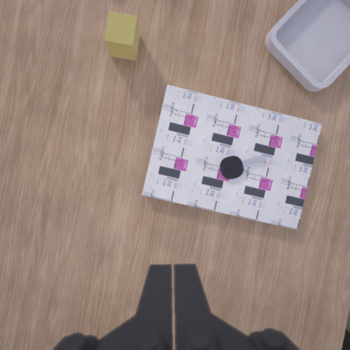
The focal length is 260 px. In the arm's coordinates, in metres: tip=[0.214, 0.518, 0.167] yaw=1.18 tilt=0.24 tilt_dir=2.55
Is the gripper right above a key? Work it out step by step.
Key: pixel (237, 166)
Where the gripper would land: (162, 202)
Error right in the picture: about 0.089 m
Error up in the picture: about 0.042 m
Picture right, in the arm's axes = (cos(yaw), sin(yaw)) = (cos(1.18), sin(1.18)) = (0.381, 0.925)
Picture up, in the arm's axes = (-sin(yaw), cos(yaw)) = (-0.925, 0.381)
Move = error right * picture right + error up * picture up = 0.089 * (0.381, 0.925) + 0.042 * (-0.925, 0.381) = (-0.005, 0.098) m
New position = tip + move = (0.214, 0.518) + (-0.005, 0.098) = (0.209, 0.616) m
Distance to move = sqrt((-0.005)^2 + 0.098^2) = 0.098 m
Lined up (within 0.02 m)? 0.098 >= 0.02, so no
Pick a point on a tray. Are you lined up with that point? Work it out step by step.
Tray: pixel (313, 41)
Where the gripper would land: (162, 202)
Error right in the picture: about 0.189 m
Error up in the picture: about 0.193 m
Picture right, in the arm's axes = (cos(yaw), sin(yaw)) = (cos(1.18), sin(1.18)) = (0.381, 0.925)
Picture up, in the arm's axes = (-sin(yaw), cos(yaw)) = (-0.925, 0.381)
Move = error right * picture right + error up * picture up = 0.189 * (0.381, 0.925) + 0.193 * (-0.925, 0.381) = (-0.107, 0.248) m
New position = tip + move = (0.214, 0.518) + (-0.107, 0.248) = (0.107, 0.766) m
Distance to move = sqrt((-0.107)^2 + 0.248^2) = 0.270 m
Lined up (within 0.02 m)? 0.270 >= 0.02, so no
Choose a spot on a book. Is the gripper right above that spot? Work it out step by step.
Book: pixel (220, 136)
Where the gripper would land: (162, 202)
Error right in the picture: about 0.070 m
Error up in the picture: about 0.077 m
Picture right, in the arm's axes = (cos(yaw), sin(yaw)) = (cos(1.18), sin(1.18)) = (0.381, 0.925)
Picture up, in the arm's axes = (-sin(yaw), cos(yaw)) = (-0.925, 0.381)
Move = error right * picture right + error up * picture up = 0.070 * (0.381, 0.925) + 0.077 * (-0.925, 0.381) = (-0.045, 0.094) m
New position = tip + move = (0.214, 0.518) + (-0.045, 0.094) = (0.169, 0.612) m
Distance to move = sqrt((-0.045)^2 + 0.094^2) = 0.104 m
Lined up (within 0.02 m)? 0.104 >= 0.02, so no
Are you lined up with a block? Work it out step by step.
Block: pixel (122, 35)
Where the gripper would land: (162, 202)
Error right in the picture: about -0.039 m
Error up in the picture: about 0.179 m
Picture right, in the arm's axes = (cos(yaw), sin(yaw)) = (cos(1.18), sin(1.18)) = (0.381, 0.925)
Picture up, in the arm's axes = (-sin(yaw), cos(yaw)) = (-0.925, 0.381)
Move = error right * picture right + error up * picture up = -0.039 * (0.381, 0.925) + 0.179 * (-0.925, 0.381) = (-0.180, 0.032) m
New position = tip + move = (0.214, 0.518) + (-0.180, 0.032) = (0.034, 0.550) m
Distance to move = sqrt((-0.180)^2 + 0.032^2) = 0.183 m
Lined up (within 0.02 m)? 0.183 >= 0.02, so no
